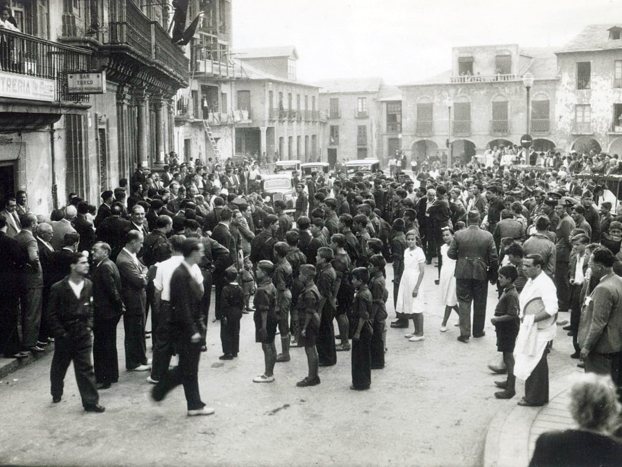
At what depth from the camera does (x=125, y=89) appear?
21.1m

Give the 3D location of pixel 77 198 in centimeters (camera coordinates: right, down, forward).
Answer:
(-418, -62, 1282)

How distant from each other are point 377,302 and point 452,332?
2.77 m

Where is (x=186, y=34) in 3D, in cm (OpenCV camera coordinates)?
(-419, -671, 2417)

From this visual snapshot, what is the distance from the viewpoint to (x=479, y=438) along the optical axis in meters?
6.87

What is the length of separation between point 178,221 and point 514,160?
28587 mm

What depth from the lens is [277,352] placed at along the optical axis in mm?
10022

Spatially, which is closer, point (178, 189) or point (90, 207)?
point (90, 207)

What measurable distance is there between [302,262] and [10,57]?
6538 millimetres

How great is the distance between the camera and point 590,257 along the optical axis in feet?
28.0

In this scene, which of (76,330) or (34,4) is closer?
(76,330)

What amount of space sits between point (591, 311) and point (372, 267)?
272 centimetres

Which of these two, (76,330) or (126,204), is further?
(126,204)

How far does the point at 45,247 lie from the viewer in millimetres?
9264

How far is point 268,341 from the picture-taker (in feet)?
27.3

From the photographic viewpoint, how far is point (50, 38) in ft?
50.3

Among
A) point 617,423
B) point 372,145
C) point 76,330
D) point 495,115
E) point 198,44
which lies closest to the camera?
point 617,423

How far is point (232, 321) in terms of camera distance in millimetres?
9264

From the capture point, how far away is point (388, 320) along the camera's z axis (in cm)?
1174

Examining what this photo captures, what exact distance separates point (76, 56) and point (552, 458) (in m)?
13.9

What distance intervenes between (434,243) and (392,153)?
49.3m

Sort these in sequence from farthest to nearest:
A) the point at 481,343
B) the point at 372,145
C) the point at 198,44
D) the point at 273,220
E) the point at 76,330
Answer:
the point at 372,145
the point at 198,44
the point at 273,220
the point at 481,343
the point at 76,330

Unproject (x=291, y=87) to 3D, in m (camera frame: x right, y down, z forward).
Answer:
(-1.23, -9.36, 46.20)
